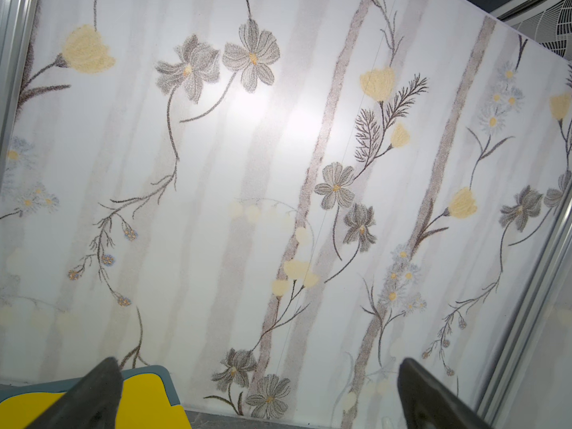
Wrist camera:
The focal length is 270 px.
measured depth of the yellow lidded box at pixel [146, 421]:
30.0 cm
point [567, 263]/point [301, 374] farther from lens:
point [567, 263]
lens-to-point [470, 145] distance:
66.1 cm
